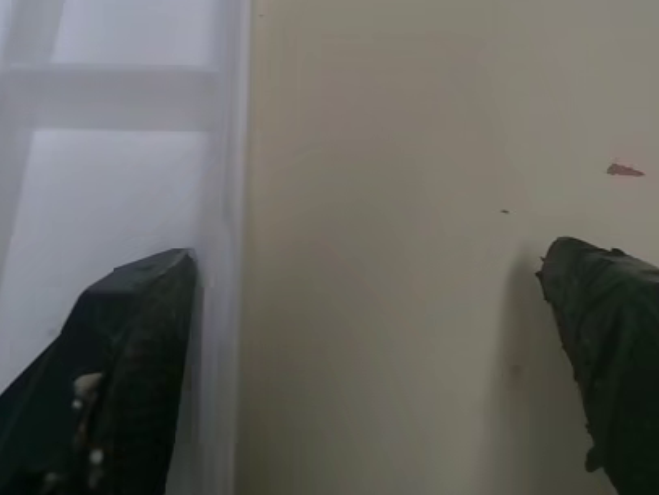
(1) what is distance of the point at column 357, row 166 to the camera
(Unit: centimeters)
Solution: Depth: 11.7 centimeters.
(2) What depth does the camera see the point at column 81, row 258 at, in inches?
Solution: The camera is 4.2 inches from the point at column 81, row 258.
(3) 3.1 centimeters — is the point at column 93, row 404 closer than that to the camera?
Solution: No.
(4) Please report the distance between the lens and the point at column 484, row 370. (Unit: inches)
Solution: Its depth is about 4.1 inches.
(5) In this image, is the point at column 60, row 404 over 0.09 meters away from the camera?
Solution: No.
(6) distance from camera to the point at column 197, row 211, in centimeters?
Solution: About 11.1 centimeters from the camera.
